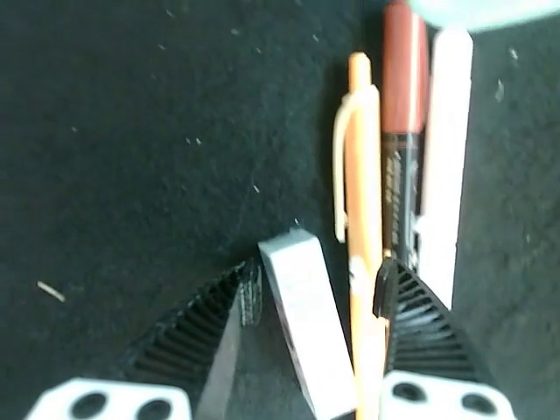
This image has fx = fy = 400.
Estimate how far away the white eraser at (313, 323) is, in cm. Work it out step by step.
Physical size ≈ 1.9 cm
Edges: (284, 332), (338, 317)
Size in pixels = √((338 - 284)² + (332 - 317)²) = 56 px
Depth = focal length · physical size / size in pixels = 400 · 1.9 / 56 = 13.6 cm
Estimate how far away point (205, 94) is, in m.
0.129
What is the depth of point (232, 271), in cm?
12.4
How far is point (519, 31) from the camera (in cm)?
16.2
